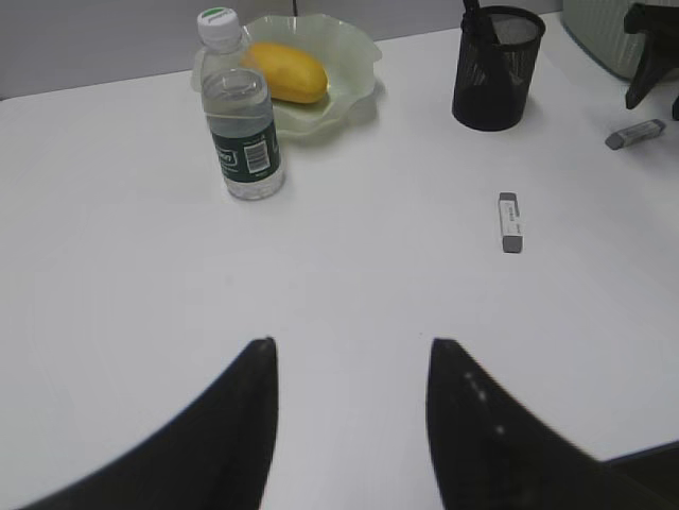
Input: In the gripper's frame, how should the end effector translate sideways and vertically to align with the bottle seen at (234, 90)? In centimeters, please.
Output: 8.8 cm to the left; 3.1 cm up
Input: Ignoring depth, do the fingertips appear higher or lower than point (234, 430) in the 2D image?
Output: higher
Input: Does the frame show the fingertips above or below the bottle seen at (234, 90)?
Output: below
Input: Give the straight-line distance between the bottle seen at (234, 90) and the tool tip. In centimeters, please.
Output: 34.4 cm
